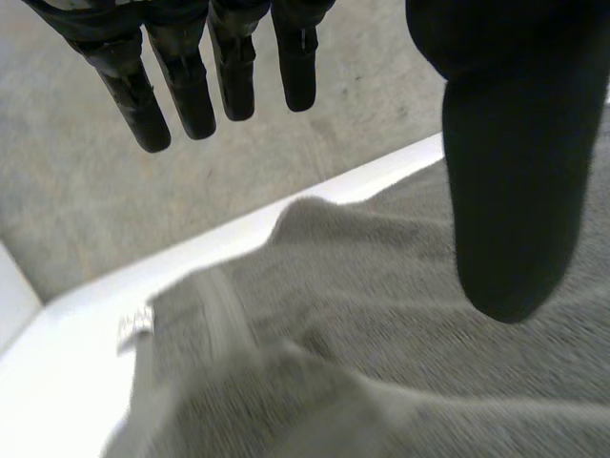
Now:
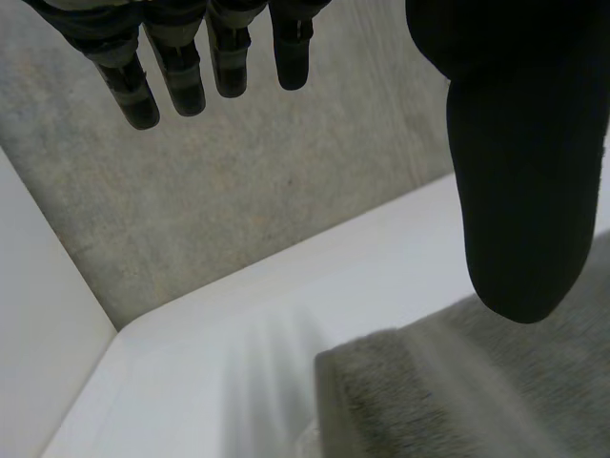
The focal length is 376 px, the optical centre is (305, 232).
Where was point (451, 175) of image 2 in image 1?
[351, 171]
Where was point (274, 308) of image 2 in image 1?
[185, 273]
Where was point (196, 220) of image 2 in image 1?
[123, 204]
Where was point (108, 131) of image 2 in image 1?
[38, 119]
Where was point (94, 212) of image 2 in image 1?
[23, 193]
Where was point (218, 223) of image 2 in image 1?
[144, 207]
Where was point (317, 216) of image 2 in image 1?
[235, 203]
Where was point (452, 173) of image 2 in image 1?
[352, 169]
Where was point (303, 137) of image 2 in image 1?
[222, 134]
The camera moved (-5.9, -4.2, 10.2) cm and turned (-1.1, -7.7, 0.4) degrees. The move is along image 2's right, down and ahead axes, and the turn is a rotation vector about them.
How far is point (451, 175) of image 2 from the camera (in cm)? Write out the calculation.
Match in image 1: (351, 171)
Lens distortion: small
With the camera's turn undone = (351, 171) rotated by (1.1, 7.7, -0.4) degrees = (403, 161)
Parallax in x = 403 - 451 = -48 px
Pixels from centre = 403 - 305 = 98 px
Depth = (focal length * move right - pixels from centre * move ahead) / parallax = (376 * (-5.9) - 98 * 10.2) / (-48) = (-2218.4 - 999.6) / (-48) = -3218 / (-48) = 67.0 cm
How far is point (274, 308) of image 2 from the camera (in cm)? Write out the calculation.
Match in image 1: (185, 273)
Lens distortion: small
With the camera's turn undone = (185, 273) rotated by (1.1, 7.7, -0.4) degrees = (239, 265)
Parallax in y = 265 - 308 = -43 px
Pixels from centre = 265 - 232 = 33 px
Depth = (focal length * move down - pixels from centre * move ahead) / parallax = (376 * (-4.2) - 33 * 10.2) / (-43) = (-1579.2 - 336.6) / (-43) = -1915.8 / (-43) = 44.6 cm
